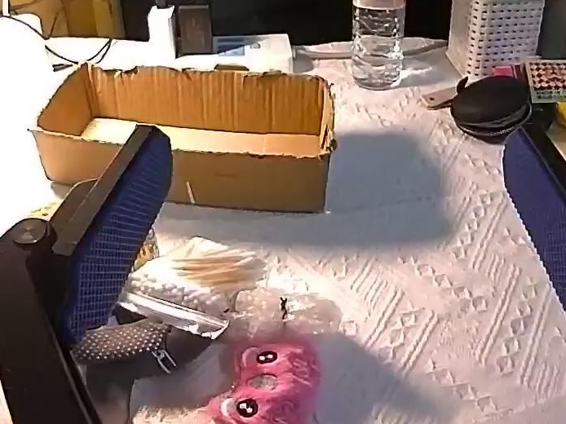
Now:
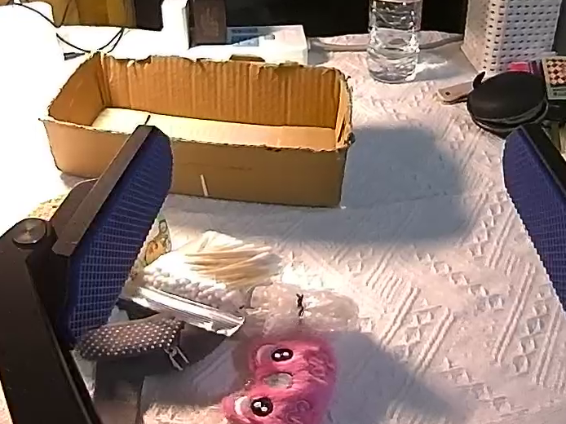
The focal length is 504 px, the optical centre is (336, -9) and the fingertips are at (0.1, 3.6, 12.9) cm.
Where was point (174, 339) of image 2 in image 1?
[162, 343]
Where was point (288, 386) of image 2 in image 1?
[273, 388]
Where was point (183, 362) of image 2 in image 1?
[170, 365]
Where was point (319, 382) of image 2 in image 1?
[303, 383]
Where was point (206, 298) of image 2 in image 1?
[192, 302]
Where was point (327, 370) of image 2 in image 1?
[311, 372]
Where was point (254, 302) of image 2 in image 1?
[239, 305]
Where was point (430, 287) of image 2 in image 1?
[414, 290]
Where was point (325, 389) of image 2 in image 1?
[310, 390]
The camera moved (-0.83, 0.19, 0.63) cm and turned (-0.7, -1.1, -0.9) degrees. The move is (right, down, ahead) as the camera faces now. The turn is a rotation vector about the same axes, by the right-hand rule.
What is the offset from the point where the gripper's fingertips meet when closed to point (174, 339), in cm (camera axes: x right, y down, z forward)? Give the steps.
In image 1: (162, 343)
Lens distortion: too large to triangulate
Estimated depth ≈ 23.1 cm
Right of the camera ≈ -9.4 cm
Down from the camera ≈ 20.3 cm
From the fingertips = (right, down, depth) − fingertips = (-9.4, 20.3, 23.1) − (0.1, 3.6, 12.9) = (-9.5, 16.7, 10.2) cm
Between the fingers? no
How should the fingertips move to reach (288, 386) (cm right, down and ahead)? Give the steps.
In image 1: (273, 388)
Lens distortion: too large to triangulate
Estimated depth ≈ 20.5 cm
Right of the camera ≈ -2.5 cm
Down from the camera ≈ 20.9 cm
From the fingertips = (right, down, depth) − fingertips = (-2.5, 20.9, 20.5) − (0.1, 3.6, 12.9) = (-2.6, 17.3, 7.6) cm
Between the fingers? no
